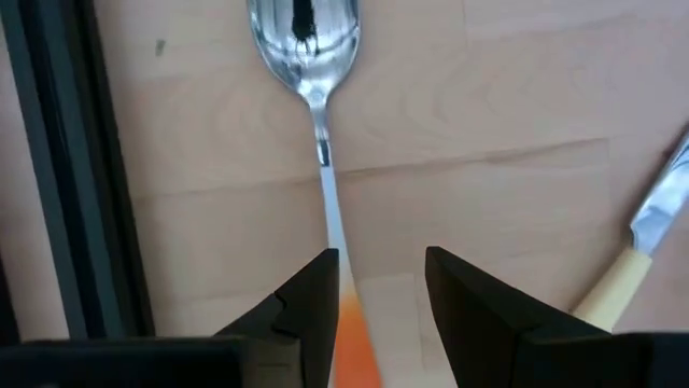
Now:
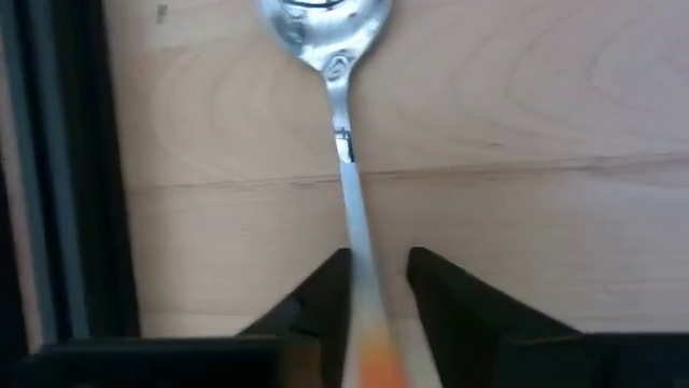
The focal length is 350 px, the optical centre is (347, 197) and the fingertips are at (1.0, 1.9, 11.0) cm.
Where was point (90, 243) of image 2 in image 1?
[115, 250]
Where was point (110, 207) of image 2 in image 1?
[123, 217]
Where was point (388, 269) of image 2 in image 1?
[357, 248]
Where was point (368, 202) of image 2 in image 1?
[341, 196]
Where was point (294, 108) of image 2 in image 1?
[284, 125]
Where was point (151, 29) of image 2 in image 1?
[151, 61]
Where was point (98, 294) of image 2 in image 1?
[124, 294]
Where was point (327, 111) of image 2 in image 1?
[310, 127]
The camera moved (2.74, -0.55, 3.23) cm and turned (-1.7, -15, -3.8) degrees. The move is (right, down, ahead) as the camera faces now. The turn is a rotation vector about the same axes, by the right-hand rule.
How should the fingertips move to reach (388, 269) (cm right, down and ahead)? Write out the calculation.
Match in image 1: (357, 248)
Lens distortion: small
Without the rotation = (357, 248) rotated by (1.7, 15, 3.8) degrees = (448, 243)
Disparity in x = 448 - 388 = 60 px
Pixels from centre = 448 - 347 = 101 px
Depth = (focal length * move right - pixels from centre * move ahead) / disparity = (350 * 2.74 - 101 * 3.23) / 60 = (959 - 326.23) / 60 = 632.77 / 60 = 10.5 cm
Right of the camera = (x - centre x) * depth / focal length = (388 - 347) * 10.5 / 350 = 1.2 cm
Down from the camera = (y - centre y) * depth / focal length = (269 - 197) * 10.5 / 350 = 2.2 cm
Offset = (right, down, depth) - fingertips = (1.2, 2.2, 10.5) - (1.0, 1.9, 11.0) = (0.2, 0.3, -0.5) cm
Between the fingers? yes
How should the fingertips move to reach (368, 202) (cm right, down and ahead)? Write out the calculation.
Match in image 1: (341, 196)
Lens distortion: small
Without the rotation = (341, 196) rotated by (1.7, 15, 3.8) degrees = (435, 188)
Disparity in x = 435 - 368 = 67 px
Pixels from centre = 435 - 347 = 88 px
Depth = (focal length * move right - pixels from centre * move ahead) / disparity = (350 * 2.74 - 88 * 3.23) / 67 = (959 - 284.24) / 67 = 674.76 / 67 = 10.1 cm
Right of the camera = (x - centre x) * depth / focal length = (368 - 347) * 10.1 / 350 = 0.6 cm
Down from the camera = (y - centre y) * depth / focal length = (202 - 197) * 10.1 / 350 = 0.1 cm
Offset = (right, down, depth) - fingertips = (0.6, 0.1, 10.1) - (1.0, 1.9, 11.0) = (-0.4, -1.8, -0.9) cm
Between the fingers? no
